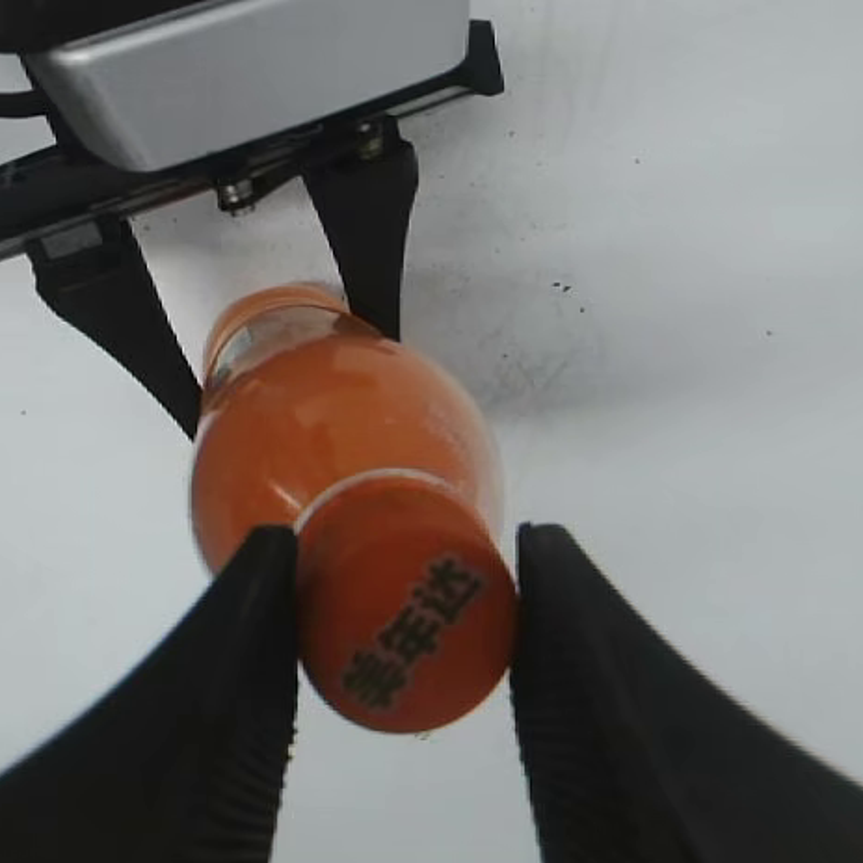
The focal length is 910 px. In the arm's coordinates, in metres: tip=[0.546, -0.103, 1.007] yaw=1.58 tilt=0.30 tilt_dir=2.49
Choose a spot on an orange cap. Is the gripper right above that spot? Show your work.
Orange cap: pixel (406, 624)
Where the gripper would land: (410, 604)
Gap right in the picture ≈ -0.004 m
Gap up in the picture ≈ 0.003 m
Picture right, in the arm's axes = (cos(yaw), sin(yaw)) = (cos(1.58), sin(1.58)) = (-0.009, 1.000)
Picture up, in the arm's axes = (-sin(yaw), cos(yaw)) = (-1.000, -0.009)
Move = gap right * picture right + gap up * picture up = -0.004 * (-0.009, 1.000) + 0.003 * (-1.000, -0.009) = (-0.003, -0.004) m
Goal = tip + move = (0.546, -0.103) + (-0.003, -0.004) = (0.543, -0.107) m
Distance to move = sqrt((-0.003)^2 + (-0.004)^2) = 0.005 m
Lined up (within 0.02 m)? 0.005 < 0.02, so yes
